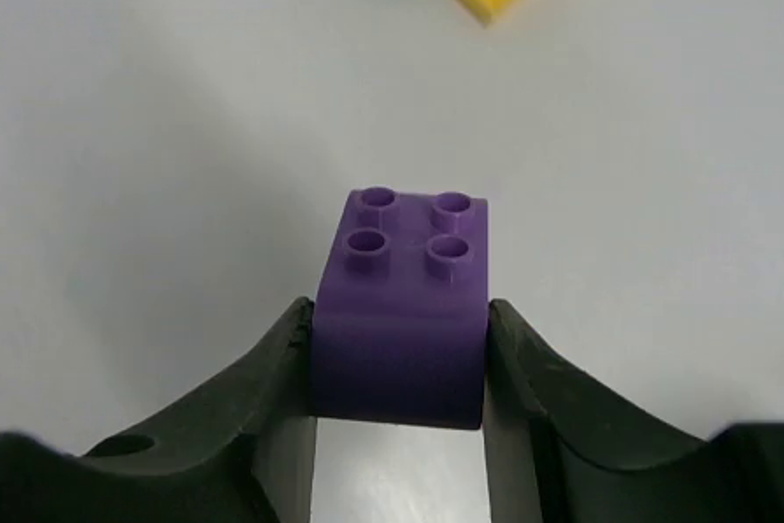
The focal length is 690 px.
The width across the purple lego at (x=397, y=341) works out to 3.1 centimetres.
